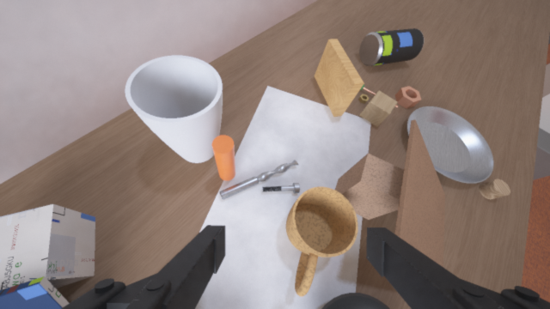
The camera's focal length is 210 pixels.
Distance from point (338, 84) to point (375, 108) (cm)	8.1
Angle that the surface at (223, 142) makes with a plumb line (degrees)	90
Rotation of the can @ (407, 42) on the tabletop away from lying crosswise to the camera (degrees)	20
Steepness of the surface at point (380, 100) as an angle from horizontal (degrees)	0
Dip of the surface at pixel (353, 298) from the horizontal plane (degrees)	55
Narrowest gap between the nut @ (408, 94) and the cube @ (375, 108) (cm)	5.2
